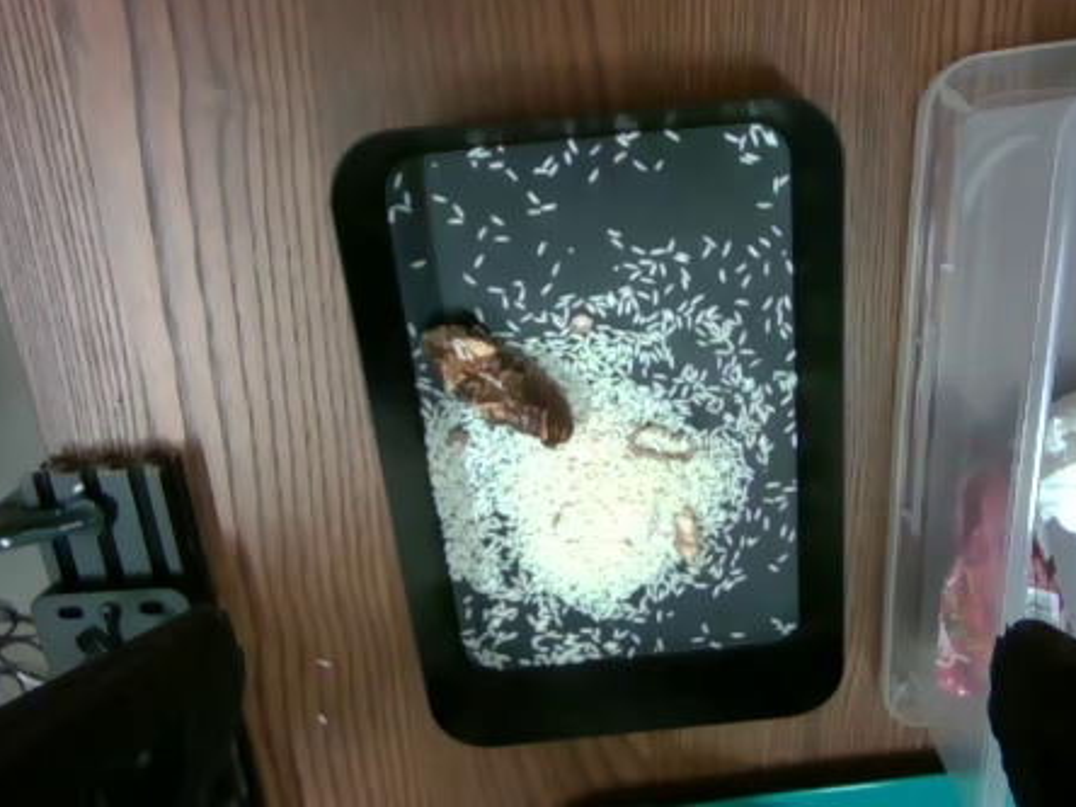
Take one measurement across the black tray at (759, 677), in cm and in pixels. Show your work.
True size: about 20.6 cm
Edge pixels: (380, 443), (841, 403)
Size in pixels = sqrt((841 - 380)^2 + (443 - 403)^2) = 463 px
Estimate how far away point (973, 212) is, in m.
0.32
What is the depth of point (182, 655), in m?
0.08
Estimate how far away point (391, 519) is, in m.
0.36
